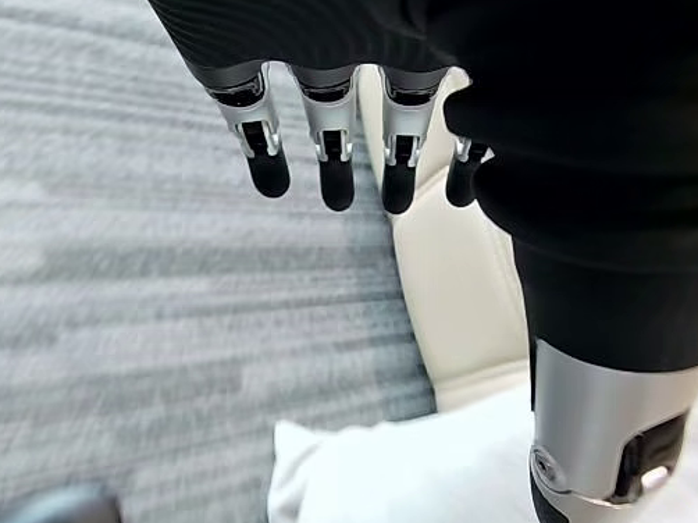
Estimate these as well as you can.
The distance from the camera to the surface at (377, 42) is 0.08 m.
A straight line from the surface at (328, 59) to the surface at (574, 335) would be 0.07 m long.
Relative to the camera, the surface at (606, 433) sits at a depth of 0.06 m.
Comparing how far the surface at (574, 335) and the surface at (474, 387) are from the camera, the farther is the surface at (474, 387).
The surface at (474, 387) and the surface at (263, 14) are 0.37 m apart.
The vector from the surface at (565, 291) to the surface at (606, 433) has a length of 0.02 m.
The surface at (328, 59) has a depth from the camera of 0.09 m.
